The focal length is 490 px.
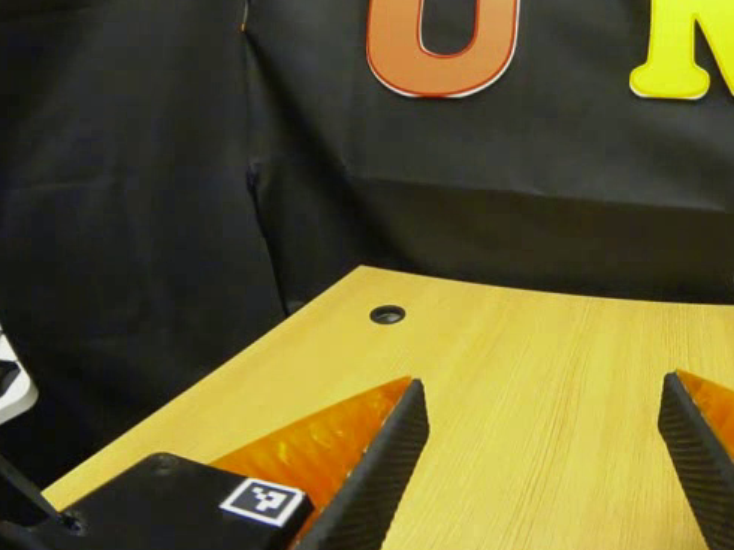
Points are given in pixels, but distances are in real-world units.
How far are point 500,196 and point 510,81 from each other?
7.24 inches

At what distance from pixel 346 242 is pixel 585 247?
1.258 ft

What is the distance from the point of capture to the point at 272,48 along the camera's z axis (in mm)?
688

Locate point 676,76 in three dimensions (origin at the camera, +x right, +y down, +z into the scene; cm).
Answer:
(36.7, -27.3, 43.7)

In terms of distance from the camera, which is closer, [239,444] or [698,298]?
[239,444]

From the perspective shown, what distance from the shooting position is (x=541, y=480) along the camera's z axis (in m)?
0.348

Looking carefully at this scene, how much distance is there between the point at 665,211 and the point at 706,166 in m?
0.088

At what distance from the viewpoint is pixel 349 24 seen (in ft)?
2.147

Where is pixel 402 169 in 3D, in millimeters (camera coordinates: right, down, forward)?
(51, -178, 698)

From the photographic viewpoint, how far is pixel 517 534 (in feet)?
0.998

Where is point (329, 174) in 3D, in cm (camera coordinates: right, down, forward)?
(-6.4, -17.6, 74.4)

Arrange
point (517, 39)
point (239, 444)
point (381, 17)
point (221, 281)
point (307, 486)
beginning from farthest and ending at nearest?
point (221, 281)
point (381, 17)
point (517, 39)
point (239, 444)
point (307, 486)

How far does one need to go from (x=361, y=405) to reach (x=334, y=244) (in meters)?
0.654

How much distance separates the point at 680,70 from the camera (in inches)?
16.93

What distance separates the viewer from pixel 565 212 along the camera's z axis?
0.589 metres

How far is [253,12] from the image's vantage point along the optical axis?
0.691 m

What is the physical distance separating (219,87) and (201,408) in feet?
1.757

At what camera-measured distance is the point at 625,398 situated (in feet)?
1.348

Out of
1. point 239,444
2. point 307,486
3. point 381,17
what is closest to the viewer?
point 307,486

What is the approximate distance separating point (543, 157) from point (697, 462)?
0.560 meters

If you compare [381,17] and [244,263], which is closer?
[381,17]

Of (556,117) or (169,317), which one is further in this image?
(169,317)

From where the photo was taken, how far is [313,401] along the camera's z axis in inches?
18.95
